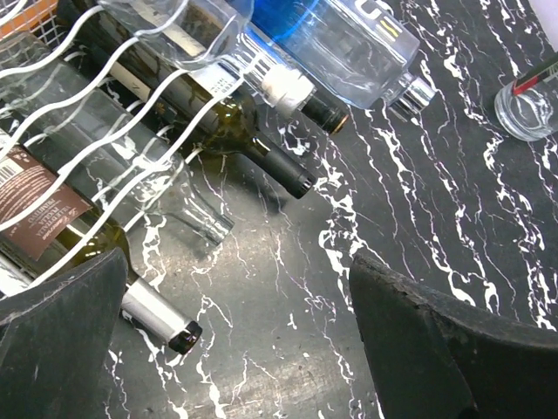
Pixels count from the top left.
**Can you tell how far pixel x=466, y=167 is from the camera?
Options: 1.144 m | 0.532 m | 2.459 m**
0.532 m

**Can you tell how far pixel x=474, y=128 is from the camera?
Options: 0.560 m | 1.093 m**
0.560 m

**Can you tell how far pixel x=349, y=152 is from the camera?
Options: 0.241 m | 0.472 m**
0.472 m

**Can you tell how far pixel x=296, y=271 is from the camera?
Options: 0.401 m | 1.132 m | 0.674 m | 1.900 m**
0.401 m

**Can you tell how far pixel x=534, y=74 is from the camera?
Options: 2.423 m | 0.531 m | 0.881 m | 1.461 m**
0.531 m

